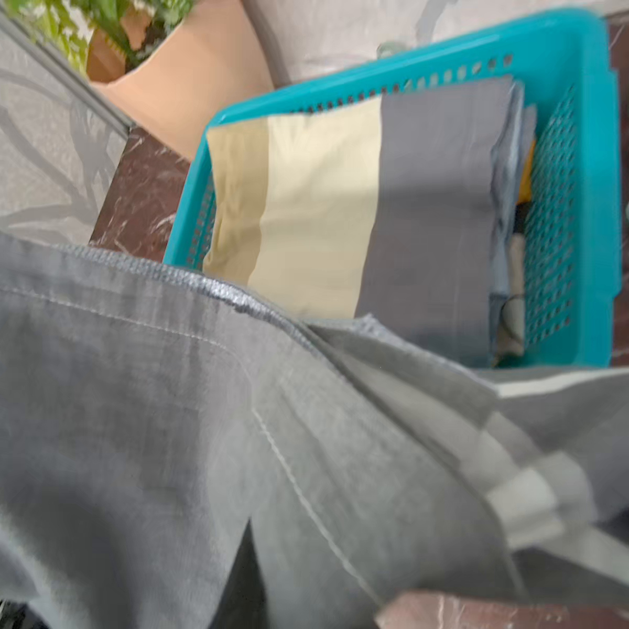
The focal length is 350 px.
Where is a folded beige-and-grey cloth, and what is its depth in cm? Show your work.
Pixel: (334, 207)
Opposite edges: (213, 177), (512, 226)
Size in the image = √((512 − 213)² + (226 − 177)²) = 303 px
Actual size ≈ 27.2 cm
Depth = focal length × actual size ÷ size in the image = 350 × 27.2 ÷ 303 = 31.4 cm
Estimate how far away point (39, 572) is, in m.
0.127
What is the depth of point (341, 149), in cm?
33.0
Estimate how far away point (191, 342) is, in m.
0.134
